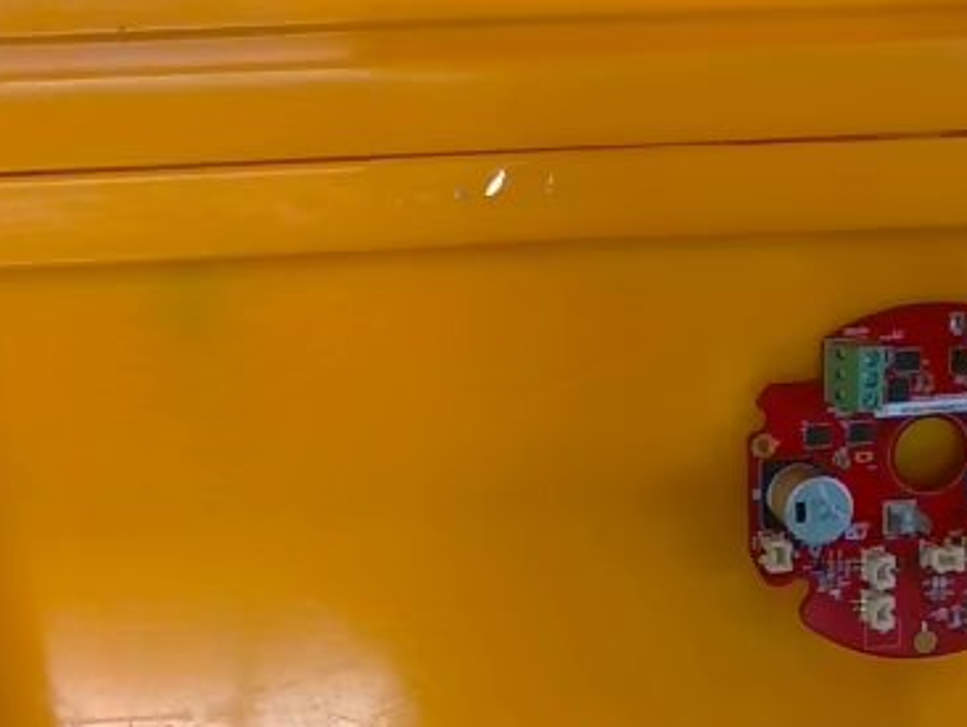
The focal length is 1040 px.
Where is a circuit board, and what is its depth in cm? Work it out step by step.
Position in the image: (852, 487)
Edges: (930, 305), (930, 656)
Span in the image = 656 - 305 = 351 px
True span ≈ 9.1 cm
Distance from the camera = focal length · true span / span in the image = 1040 · 9.1 / 351 = 27.0 cm
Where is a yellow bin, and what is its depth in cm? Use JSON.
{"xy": [336, 212], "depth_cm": 17.4}
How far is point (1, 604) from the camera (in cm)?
26.5
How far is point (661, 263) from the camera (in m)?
0.24
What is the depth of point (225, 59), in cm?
21.3
